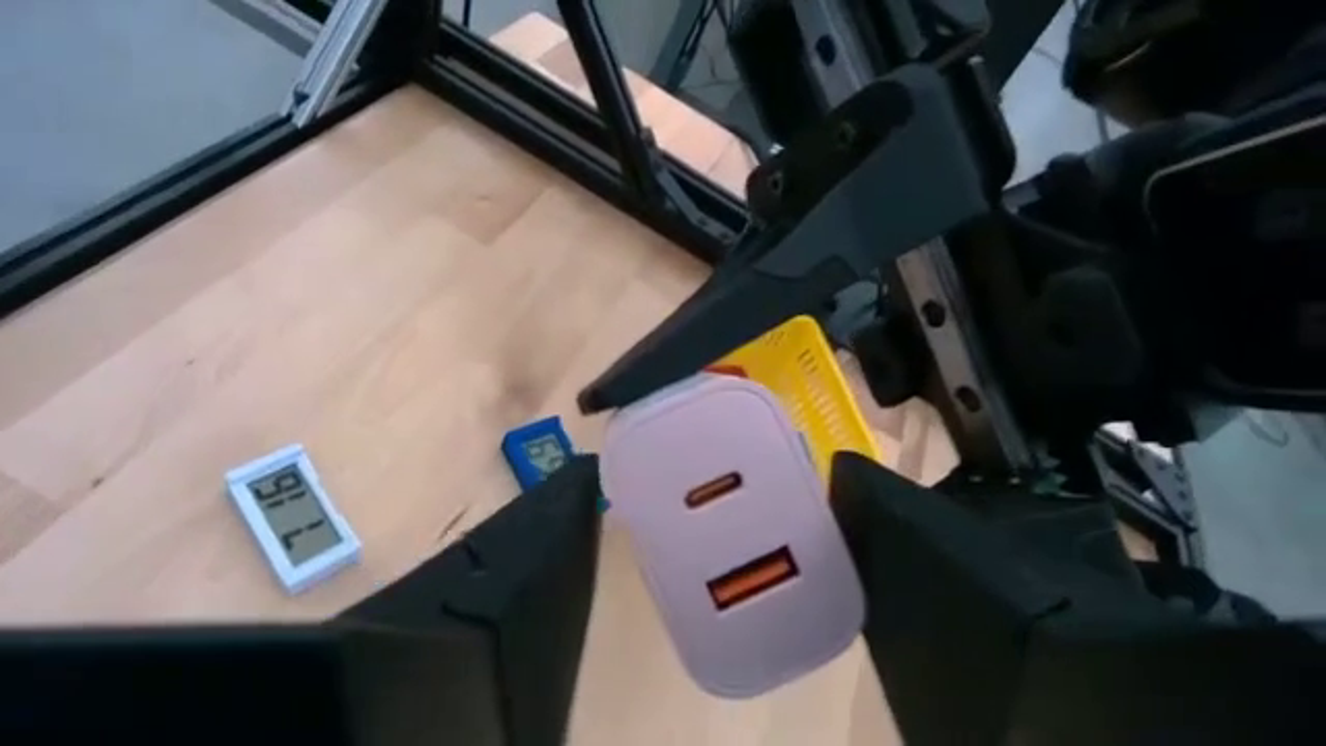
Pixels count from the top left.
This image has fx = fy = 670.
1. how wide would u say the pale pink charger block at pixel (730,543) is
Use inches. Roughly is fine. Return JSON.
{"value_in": 1}
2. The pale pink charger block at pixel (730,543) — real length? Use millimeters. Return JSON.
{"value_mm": 45}
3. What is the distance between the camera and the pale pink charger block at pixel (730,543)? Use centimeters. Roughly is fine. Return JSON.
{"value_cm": 9}
